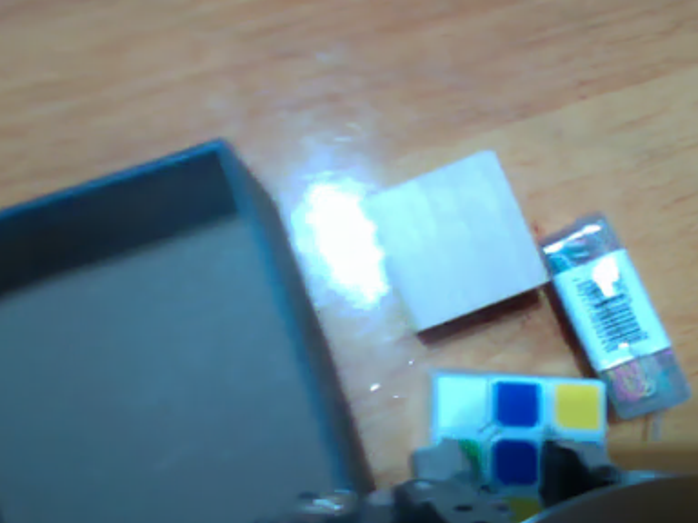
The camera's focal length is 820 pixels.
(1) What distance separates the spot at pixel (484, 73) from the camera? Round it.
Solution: The spot at pixel (484, 73) appears at a camera distance of 0.40 meters.
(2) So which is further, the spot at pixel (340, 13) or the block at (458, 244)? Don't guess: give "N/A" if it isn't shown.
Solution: Between the block at (458, 244) and the spot at pixel (340, 13), the one that lies farther from the camera is the spot at pixel (340, 13).
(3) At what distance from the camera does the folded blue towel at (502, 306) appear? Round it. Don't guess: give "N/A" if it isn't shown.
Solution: N/A
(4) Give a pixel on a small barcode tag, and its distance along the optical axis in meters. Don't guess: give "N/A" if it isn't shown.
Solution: (613, 340), 0.34 meters
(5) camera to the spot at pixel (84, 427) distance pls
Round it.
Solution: From the viewpoint of this photo, the spot at pixel (84, 427) is 0.39 meters away.
